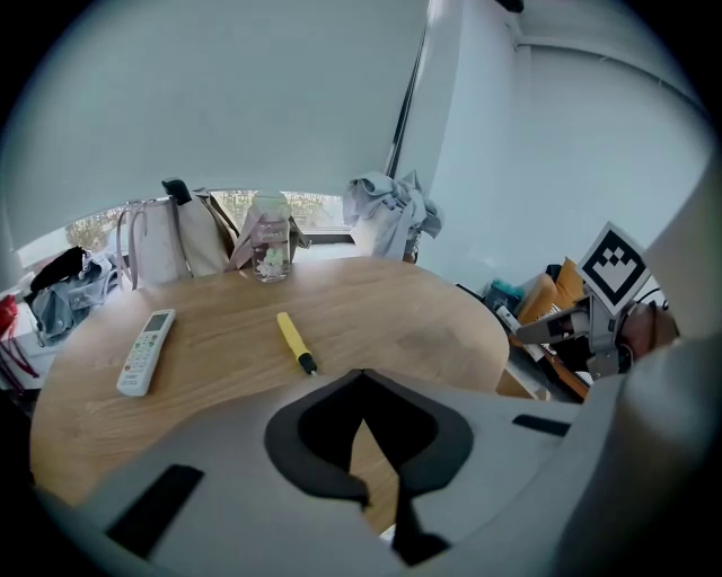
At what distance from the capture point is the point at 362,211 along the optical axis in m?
0.630

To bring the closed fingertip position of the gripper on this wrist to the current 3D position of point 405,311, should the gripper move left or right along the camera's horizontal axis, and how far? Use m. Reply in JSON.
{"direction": "right", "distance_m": 0.086}

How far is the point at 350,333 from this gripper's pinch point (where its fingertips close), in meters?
0.156

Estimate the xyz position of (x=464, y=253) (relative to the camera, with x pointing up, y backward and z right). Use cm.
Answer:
(28.0, -125.0, 85.8)

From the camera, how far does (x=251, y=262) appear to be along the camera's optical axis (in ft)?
1.195

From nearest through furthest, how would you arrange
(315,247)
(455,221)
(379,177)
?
(379,177), (315,247), (455,221)

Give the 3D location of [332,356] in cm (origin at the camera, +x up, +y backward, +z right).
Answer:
(-9.5, -21.9, -3.7)

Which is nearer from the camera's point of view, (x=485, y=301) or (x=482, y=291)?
(x=485, y=301)

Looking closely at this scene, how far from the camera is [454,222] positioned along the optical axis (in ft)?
2.964

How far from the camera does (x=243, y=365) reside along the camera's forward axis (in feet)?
0.574

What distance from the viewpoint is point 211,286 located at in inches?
11.39

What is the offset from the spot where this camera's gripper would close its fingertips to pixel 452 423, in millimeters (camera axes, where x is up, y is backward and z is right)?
(2, 61, 27)

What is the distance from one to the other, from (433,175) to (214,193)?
84.9 cm

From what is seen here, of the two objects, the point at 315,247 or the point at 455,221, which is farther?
the point at 455,221

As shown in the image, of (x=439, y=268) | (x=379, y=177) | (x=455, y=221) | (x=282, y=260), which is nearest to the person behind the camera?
(x=282, y=260)

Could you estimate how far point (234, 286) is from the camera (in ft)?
1.004

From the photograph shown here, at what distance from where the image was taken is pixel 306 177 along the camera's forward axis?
59.9 centimetres

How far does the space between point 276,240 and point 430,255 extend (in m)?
0.853

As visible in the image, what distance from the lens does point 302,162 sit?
1.825 ft

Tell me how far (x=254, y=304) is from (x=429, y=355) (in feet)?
1.011

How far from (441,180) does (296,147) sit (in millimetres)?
633

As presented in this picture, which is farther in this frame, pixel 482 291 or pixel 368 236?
pixel 482 291

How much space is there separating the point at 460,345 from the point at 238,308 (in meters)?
0.402

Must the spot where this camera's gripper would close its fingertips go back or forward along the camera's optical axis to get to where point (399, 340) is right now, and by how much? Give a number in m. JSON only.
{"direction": "forward", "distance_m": 0.157}

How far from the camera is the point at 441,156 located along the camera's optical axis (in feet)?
1.911

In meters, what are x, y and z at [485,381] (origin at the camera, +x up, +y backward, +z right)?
(-0.148, -0.209, 0.197)

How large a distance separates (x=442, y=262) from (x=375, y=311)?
0.949m
